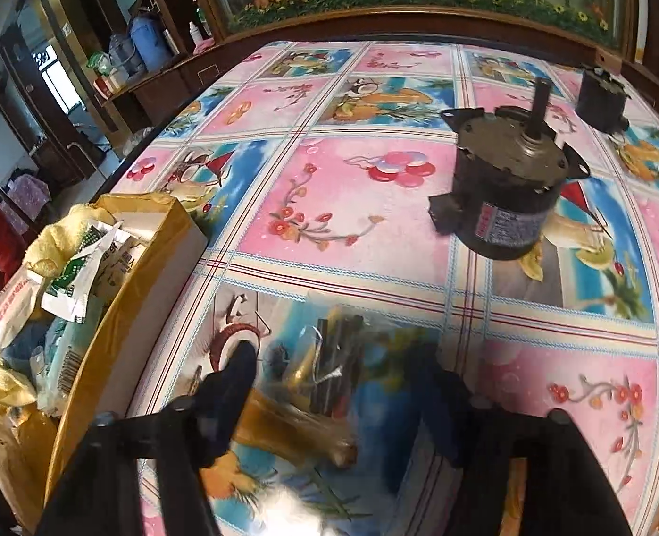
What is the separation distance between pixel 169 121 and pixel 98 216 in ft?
0.752

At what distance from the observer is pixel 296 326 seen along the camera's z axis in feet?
0.469

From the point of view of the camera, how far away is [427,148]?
196 mm

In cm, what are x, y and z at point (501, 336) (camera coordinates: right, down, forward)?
(8.0, 3.2, 11.7)

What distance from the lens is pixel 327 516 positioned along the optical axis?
3.53 inches

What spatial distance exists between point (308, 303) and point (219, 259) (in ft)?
0.235

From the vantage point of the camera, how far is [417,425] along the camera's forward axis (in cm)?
10.5

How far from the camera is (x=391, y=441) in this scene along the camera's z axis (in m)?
0.104

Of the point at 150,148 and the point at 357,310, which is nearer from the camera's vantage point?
the point at 357,310

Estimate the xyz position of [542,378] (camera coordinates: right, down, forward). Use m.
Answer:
(0.098, 0.051, 0.100)

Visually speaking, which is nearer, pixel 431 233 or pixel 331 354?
pixel 331 354

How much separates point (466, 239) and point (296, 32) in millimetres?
1242

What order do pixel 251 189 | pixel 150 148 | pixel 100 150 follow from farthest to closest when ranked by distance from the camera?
pixel 100 150 → pixel 150 148 → pixel 251 189

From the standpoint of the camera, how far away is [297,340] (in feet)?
0.455

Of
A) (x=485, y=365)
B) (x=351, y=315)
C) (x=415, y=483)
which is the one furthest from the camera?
(x=351, y=315)

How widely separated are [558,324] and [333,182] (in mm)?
165

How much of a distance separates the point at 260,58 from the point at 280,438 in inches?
20.87

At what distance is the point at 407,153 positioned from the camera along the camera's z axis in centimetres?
19.7

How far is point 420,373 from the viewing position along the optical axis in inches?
3.73

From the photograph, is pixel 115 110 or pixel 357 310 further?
pixel 115 110

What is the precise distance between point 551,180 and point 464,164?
0.040 m

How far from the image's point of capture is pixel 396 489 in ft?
0.301

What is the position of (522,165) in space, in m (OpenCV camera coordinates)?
(0.080, -0.042, 0.095)
